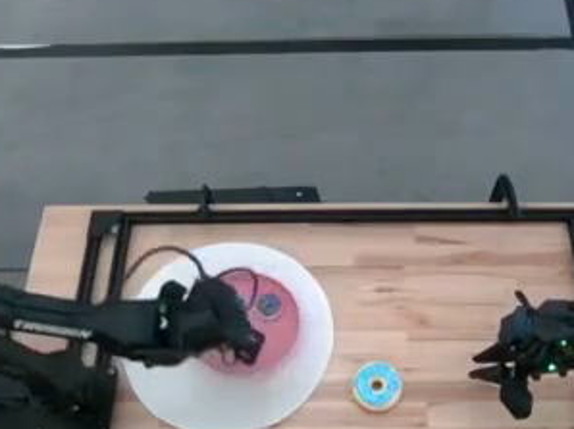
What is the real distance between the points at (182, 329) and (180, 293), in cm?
14.4
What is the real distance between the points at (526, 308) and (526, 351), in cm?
12.9
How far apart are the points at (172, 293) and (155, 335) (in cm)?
16.8
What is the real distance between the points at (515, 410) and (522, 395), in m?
0.026
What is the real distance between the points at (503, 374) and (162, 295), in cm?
53.8
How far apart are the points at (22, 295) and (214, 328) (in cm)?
23.2
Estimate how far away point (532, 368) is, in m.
0.908
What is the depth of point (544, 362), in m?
0.894
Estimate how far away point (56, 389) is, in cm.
88.4
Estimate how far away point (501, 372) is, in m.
0.916
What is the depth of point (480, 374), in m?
0.964
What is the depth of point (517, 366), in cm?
91.8
